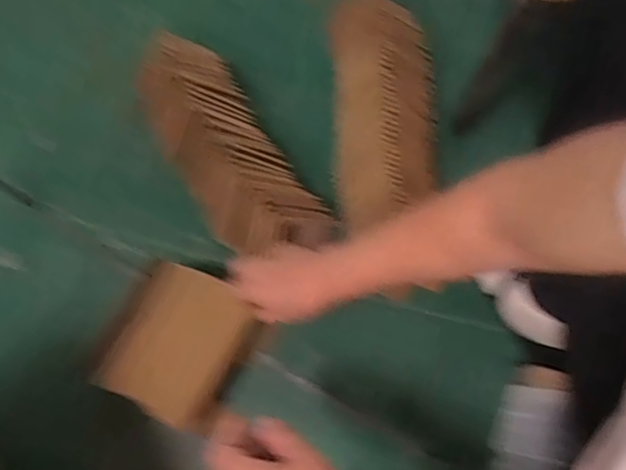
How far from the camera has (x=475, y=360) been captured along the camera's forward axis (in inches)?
26.19

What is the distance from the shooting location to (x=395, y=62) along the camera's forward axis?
2.320 ft

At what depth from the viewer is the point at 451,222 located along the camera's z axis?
0.407 meters

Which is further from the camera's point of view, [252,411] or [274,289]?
[252,411]

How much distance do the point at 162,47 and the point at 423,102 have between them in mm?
351

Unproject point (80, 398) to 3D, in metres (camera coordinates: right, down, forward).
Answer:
(-0.308, 0.217, 0.739)

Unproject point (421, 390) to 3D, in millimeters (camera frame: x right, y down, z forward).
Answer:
(134, 191, 670)

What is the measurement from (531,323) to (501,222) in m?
0.274

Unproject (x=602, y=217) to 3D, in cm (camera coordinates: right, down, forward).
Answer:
(16.8, -1.0, 31.6)

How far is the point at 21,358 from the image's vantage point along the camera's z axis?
72.4cm

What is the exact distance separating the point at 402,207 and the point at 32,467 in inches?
21.63

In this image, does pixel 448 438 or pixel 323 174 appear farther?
pixel 323 174

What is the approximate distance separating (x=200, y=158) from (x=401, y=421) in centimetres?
40.4

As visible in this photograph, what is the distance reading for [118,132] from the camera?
30.71 inches

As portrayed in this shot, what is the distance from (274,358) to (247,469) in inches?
11.27

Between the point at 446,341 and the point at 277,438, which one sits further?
the point at 446,341

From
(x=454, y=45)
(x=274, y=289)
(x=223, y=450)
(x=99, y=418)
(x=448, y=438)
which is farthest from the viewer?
(x=454, y=45)

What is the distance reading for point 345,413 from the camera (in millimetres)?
669

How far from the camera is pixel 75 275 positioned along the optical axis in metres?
0.770

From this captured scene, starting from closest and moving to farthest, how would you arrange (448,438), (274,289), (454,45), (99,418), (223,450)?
1. (223,450)
2. (274,289)
3. (448,438)
4. (99,418)
5. (454,45)

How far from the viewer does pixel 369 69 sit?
2.298 feet

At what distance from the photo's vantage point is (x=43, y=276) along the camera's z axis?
0.758 metres

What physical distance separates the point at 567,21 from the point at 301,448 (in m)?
0.411
